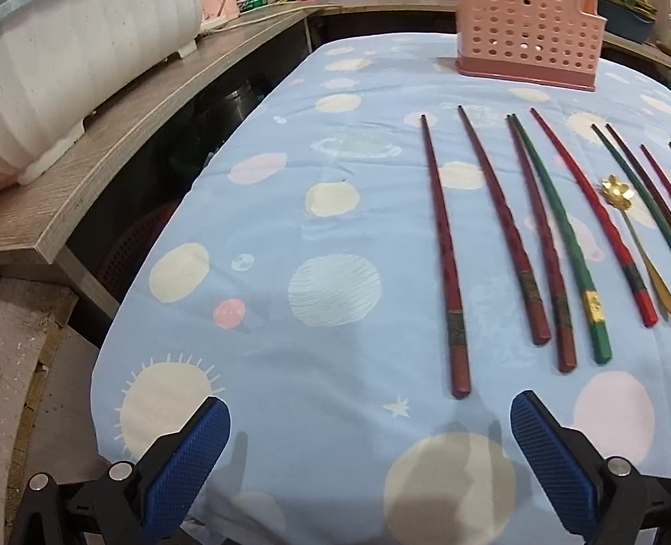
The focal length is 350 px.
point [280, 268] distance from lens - 0.19 meters.
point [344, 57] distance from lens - 0.43 meters.
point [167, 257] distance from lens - 0.22 meters.
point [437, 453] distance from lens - 0.12 meters.
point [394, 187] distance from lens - 0.22 meters.
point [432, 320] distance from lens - 0.15 meters.
